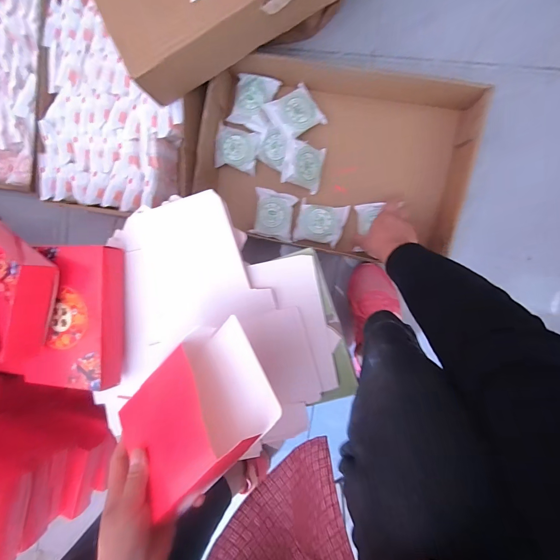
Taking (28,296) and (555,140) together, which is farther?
(555,140)

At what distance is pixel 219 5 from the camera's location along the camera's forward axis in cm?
42.5

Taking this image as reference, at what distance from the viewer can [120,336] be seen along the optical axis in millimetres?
453

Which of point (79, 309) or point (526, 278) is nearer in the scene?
point (79, 309)

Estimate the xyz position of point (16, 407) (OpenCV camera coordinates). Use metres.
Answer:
(-0.421, 0.204, 0.500)

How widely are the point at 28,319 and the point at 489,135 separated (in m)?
0.804

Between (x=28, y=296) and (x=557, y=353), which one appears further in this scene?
(x=28, y=296)

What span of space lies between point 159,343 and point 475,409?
0.393 meters

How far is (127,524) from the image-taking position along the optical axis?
0.288 m

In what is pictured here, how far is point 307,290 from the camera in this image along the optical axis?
16.82 inches

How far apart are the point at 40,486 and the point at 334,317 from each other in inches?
18.82

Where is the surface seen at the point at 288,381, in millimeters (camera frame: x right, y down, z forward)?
(11, 142, 439)

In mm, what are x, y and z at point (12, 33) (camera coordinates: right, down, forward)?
(-512, -472, 598)

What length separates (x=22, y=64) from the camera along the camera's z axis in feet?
1.986

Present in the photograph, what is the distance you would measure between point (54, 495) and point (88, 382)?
226 millimetres

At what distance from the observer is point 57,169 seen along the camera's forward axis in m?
0.605

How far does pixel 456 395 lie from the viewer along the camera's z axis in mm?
235

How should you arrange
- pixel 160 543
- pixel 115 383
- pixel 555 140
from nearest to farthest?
pixel 160 543, pixel 115 383, pixel 555 140

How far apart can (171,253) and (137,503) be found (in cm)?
28.4

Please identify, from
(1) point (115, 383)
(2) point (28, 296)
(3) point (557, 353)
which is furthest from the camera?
(1) point (115, 383)

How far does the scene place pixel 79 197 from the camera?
1.949 ft

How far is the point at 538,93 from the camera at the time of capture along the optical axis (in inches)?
21.69

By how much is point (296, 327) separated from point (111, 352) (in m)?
0.261
